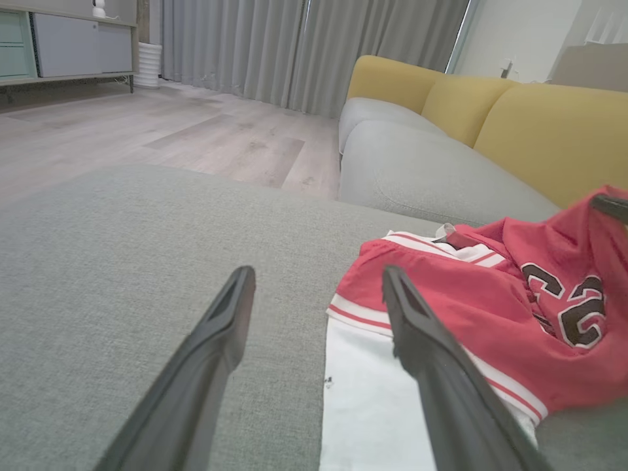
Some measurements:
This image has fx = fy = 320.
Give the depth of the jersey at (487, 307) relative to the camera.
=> About 22.3 centimeters.
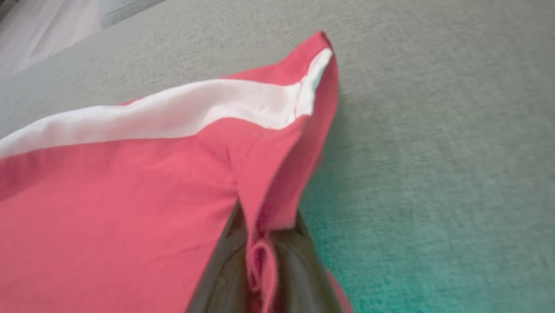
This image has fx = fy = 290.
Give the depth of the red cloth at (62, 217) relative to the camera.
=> About 13.6 centimeters.
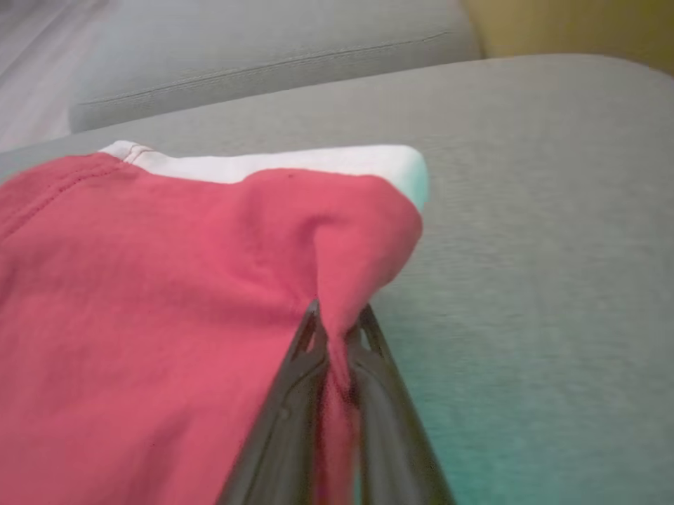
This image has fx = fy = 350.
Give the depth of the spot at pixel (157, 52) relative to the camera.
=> About 44.1 centimeters.
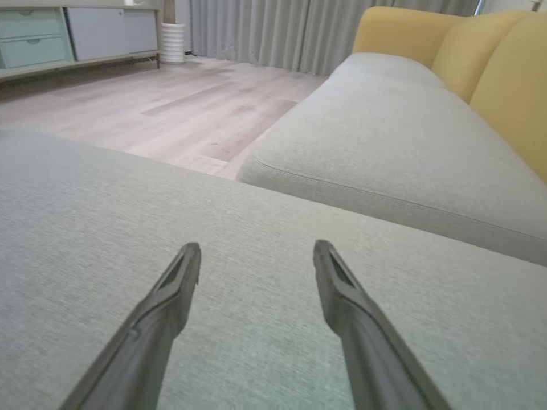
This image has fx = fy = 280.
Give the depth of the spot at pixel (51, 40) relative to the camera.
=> About 170.5 centimeters.
